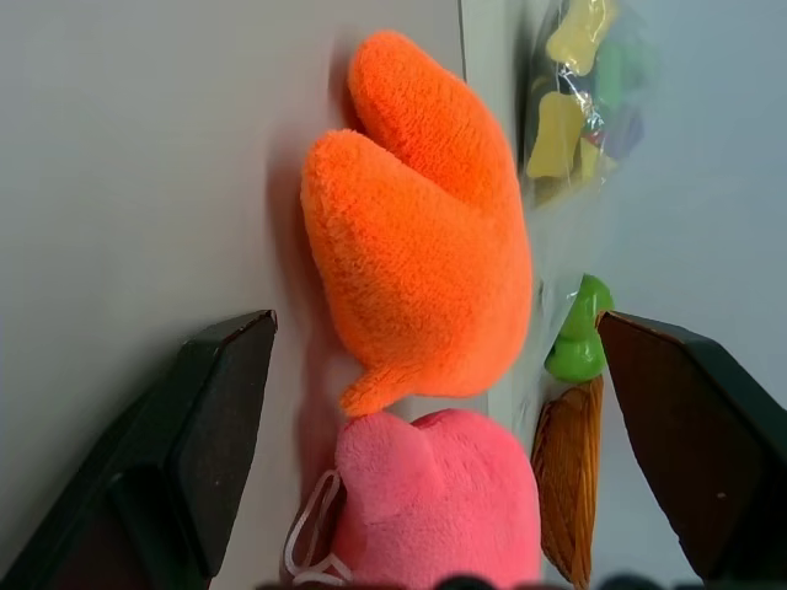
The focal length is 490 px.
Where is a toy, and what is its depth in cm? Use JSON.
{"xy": [413, 214], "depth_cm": 10.9}
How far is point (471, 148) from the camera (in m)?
0.127
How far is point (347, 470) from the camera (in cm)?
12.1
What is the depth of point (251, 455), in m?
0.084
